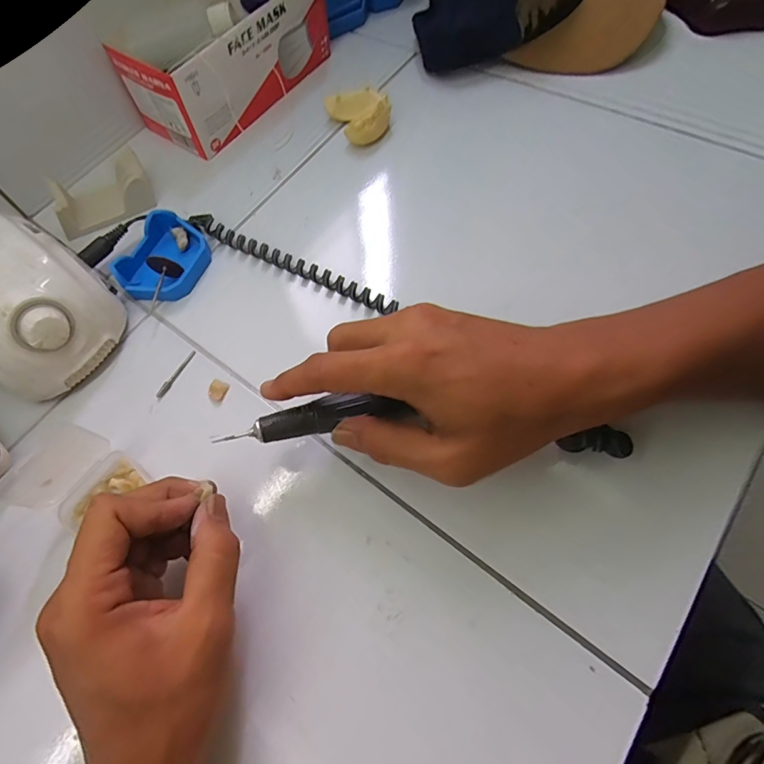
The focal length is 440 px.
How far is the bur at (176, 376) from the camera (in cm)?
33.4
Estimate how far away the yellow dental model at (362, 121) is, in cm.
42.9
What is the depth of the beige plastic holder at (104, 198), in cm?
41.6
